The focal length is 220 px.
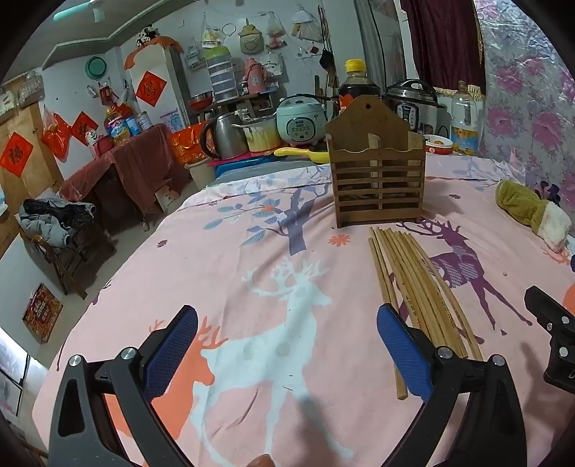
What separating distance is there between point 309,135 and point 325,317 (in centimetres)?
80.4

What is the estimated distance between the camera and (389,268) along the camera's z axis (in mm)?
242

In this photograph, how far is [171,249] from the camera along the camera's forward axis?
0.364 meters

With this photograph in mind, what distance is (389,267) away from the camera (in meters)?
0.243

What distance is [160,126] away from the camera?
5.132 ft

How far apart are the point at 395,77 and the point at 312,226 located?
2153 mm

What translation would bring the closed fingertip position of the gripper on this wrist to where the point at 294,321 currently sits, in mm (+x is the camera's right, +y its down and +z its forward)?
(6, 40, 77)

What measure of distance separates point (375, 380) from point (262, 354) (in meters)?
0.102

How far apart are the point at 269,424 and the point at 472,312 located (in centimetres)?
21.9

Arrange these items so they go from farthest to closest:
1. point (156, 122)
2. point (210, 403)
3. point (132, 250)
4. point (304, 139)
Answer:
point (156, 122)
point (132, 250)
point (304, 139)
point (210, 403)

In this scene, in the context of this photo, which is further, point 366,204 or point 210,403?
point 366,204

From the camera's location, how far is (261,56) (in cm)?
161.5

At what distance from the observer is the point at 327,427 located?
0.391 ft

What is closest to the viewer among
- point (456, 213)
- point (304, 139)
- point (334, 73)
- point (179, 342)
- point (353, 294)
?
point (179, 342)

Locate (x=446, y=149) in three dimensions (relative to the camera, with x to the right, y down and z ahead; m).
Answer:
(0.481, -0.292, 0.502)

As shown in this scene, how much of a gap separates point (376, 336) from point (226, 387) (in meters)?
0.140

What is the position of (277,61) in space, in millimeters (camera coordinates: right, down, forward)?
(-111, -1821, 1642)

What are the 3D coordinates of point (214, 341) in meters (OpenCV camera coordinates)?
(-0.075, 0.097, 0.198)

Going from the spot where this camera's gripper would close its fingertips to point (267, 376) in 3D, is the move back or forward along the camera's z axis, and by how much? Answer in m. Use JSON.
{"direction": "forward", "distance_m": 0.032}

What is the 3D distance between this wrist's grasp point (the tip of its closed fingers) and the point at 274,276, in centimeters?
13.4

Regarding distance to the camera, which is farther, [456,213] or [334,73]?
[334,73]

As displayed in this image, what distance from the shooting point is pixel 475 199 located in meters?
0.327

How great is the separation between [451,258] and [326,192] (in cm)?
27.8

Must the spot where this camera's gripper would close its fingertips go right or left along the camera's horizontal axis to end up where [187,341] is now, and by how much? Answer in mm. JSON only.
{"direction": "left", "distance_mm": 50}

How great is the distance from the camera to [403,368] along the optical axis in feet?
0.241

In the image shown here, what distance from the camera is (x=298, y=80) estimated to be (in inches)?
72.60

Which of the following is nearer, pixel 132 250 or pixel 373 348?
pixel 373 348
